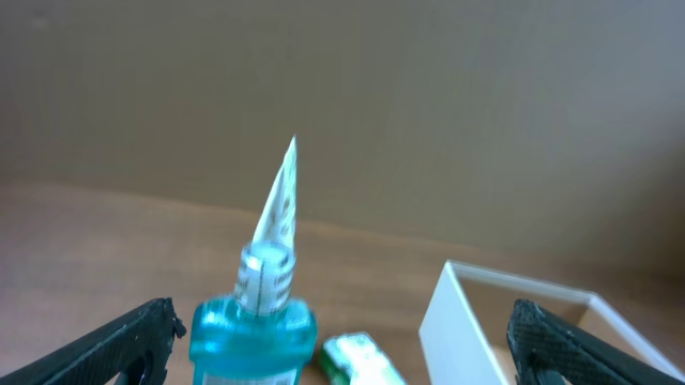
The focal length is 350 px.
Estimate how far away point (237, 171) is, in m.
0.601
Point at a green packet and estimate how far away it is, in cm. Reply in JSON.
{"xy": [355, 364], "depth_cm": 31.9}
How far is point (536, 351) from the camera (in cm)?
8.2
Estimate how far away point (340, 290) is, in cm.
47.3
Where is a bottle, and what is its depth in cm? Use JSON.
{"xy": [253, 332], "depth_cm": 19.8}
